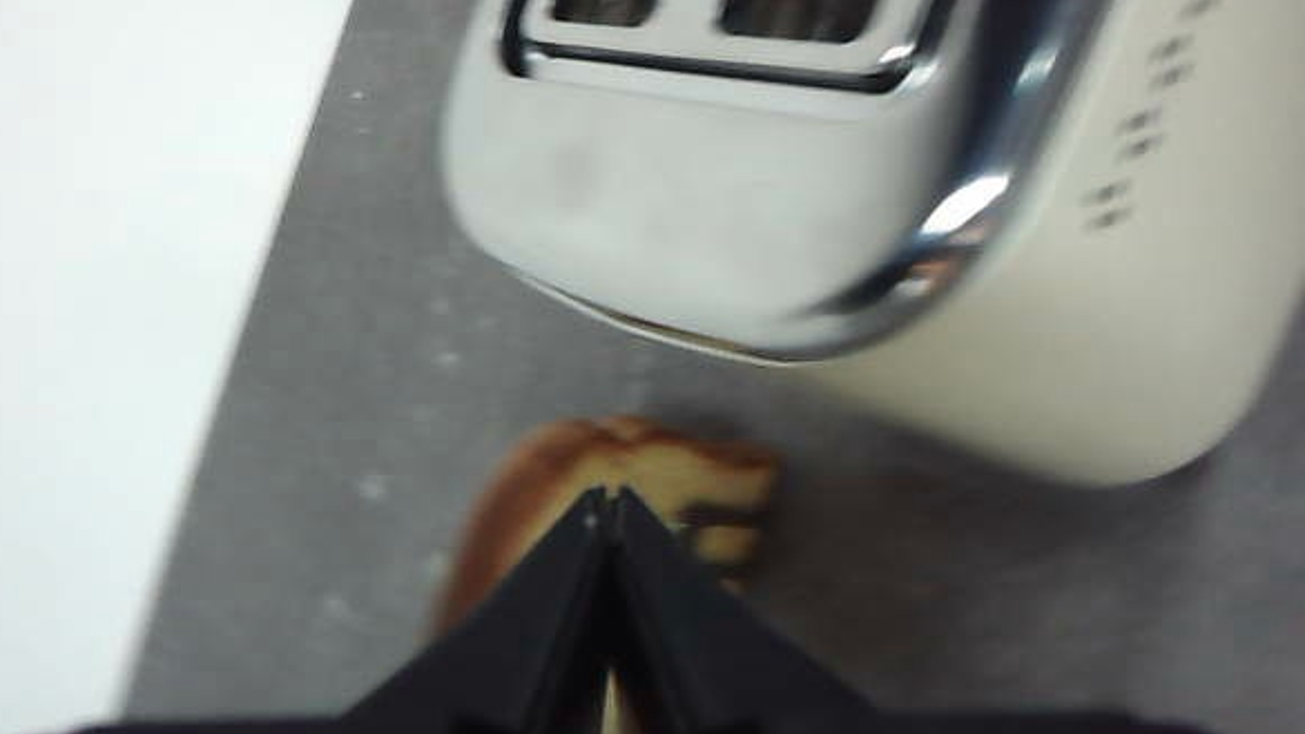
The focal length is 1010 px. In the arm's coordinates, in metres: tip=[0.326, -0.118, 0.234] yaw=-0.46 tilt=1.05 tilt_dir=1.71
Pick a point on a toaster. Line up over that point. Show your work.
Toaster: pixel (886, 90)
Going straight down, the gripper lands at: (1174, 660)
Error right in the picture ~ 0.033 m (as if seen from straight overhead; perspective puts the point's pixel left of the landing spot)
Error up in the picture ~ 0.069 m
Picture right, in the arm's axes = (cos(yaw), sin(yaw)) = (cos(-0.46), sin(-0.46)) = (0.896, -0.444)
Picture up, in the arm's axes = (-sin(yaw), cos(yaw)) = (0.444, 0.896)
Move = error right * picture right + error up * picture up = 0.033 * (0.896, -0.444) + 0.069 * (0.444, 0.896) = (0.060, 0.047) m
New position = tip + move = (0.326, -0.118) + (0.060, 0.047) = (0.386, -0.071) m
Length of the move = sqrt(0.060**2 + 0.047**2) = 0.076 m
Already lined up (within 0.02 m)? 0.076 >= 0.02, so no
